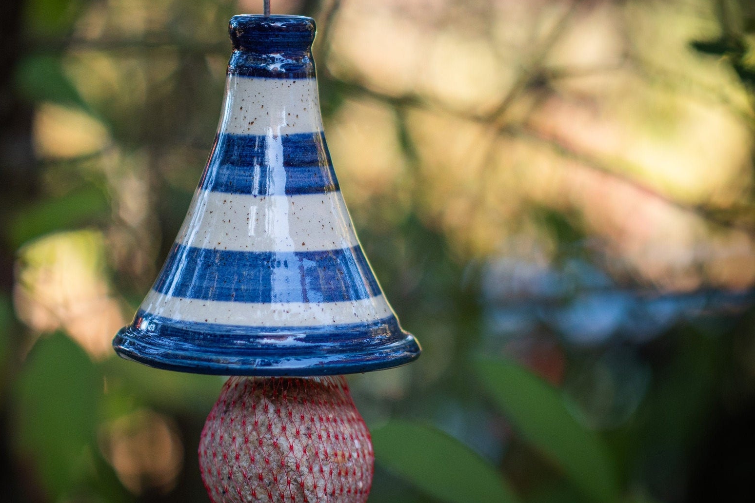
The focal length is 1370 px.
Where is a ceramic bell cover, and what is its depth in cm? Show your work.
Pixel: (269, 237)
Endpoints: (263, 374), (272, 17)
Span in pixels = √((272 − 263)² + (374 − 17)²) = 357 px
Actual span ≈ 12.6 cm
Depth = focal length × actual span / span in pixels = 1370 × 12.6 / 357 = 48.4 cm
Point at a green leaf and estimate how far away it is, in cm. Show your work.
Pixel: (55, 409)
Endpoints: (51, 495), (59, 333)
Span in pixels = √((59 − 51)² + (495 − 333)²) = 162 px
Actual span ≈ 7.2 cm
Depth = focal length × actual span / span in pixels = 1370 × 7.2 / 162 = 60.9 cm
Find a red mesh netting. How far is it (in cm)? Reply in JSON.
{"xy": [287, 460], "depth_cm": 47.8}
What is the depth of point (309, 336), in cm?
46.2
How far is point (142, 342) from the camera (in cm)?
47.9
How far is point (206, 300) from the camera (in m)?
0.475
